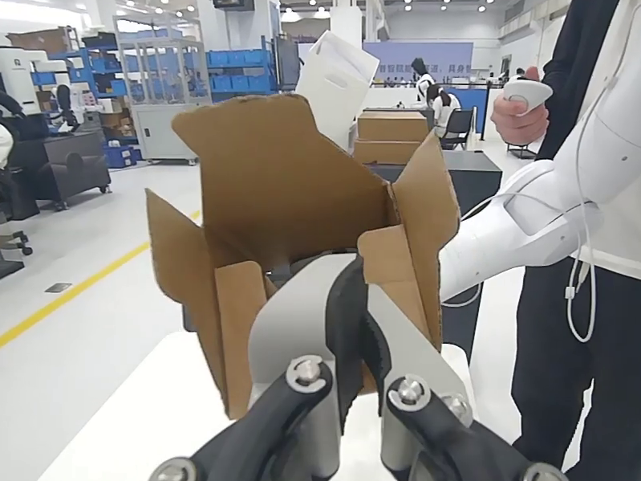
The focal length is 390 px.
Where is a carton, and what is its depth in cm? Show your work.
Position in the image: (283, 197)
Edge pixels: (158, 283), (450, 182)
Size in the image = √((450 - 158)² + (283 - 182)²) = 309 px
Physical size ≈ 10.4 cm
Depth = focal length · physical size / size in the image = 390 · 10.4 / 309 = 13.1 cm
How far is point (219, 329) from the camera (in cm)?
14.8
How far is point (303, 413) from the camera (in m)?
0.08
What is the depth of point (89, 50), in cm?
482.7
